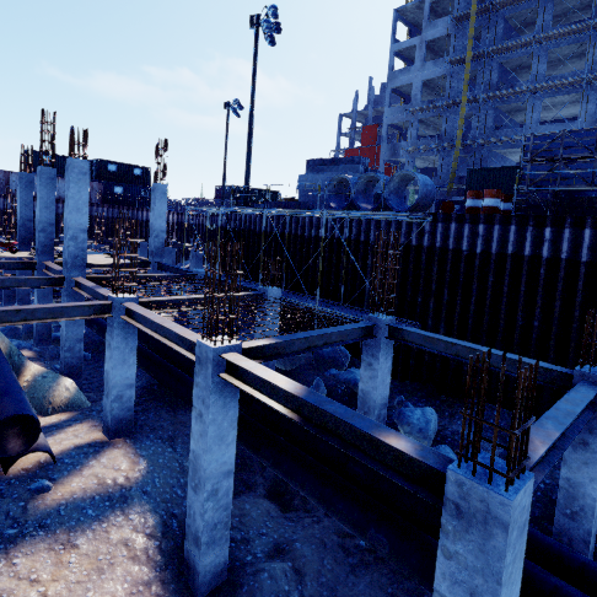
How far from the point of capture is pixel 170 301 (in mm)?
12031

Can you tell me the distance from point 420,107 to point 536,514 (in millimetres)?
37990

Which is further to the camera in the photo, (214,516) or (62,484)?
(62,484)

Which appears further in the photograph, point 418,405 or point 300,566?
point 418,405

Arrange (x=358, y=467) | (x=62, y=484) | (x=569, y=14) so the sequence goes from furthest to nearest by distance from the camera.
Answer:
(x=569, y=14), (x=62, y=484), (x=358, y=467)

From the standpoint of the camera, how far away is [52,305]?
10074 mm

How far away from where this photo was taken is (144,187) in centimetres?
4652

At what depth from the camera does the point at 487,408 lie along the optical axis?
40.8 ft

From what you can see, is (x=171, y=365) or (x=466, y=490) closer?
(x=466, y=490)

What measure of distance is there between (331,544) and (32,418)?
759cm

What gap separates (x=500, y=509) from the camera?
352 centimetres

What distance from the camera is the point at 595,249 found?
10347 mm

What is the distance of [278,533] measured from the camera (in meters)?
9.72

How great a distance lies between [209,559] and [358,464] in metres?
3.22

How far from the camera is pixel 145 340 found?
15509 mm

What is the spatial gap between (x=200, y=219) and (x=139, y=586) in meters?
49.6

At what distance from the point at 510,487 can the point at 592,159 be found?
11525 mm

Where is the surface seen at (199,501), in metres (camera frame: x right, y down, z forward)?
(-1.76, 3.66, 7.70)

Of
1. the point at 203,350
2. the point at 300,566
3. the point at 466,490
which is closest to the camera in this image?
the point at 466,490

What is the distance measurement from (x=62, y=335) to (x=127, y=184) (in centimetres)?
3521

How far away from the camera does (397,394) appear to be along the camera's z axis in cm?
1445

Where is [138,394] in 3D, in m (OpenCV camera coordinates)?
(-5.46, 3.23, 14.33)

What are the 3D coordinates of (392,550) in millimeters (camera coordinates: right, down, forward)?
(1621, 4219, 6971)
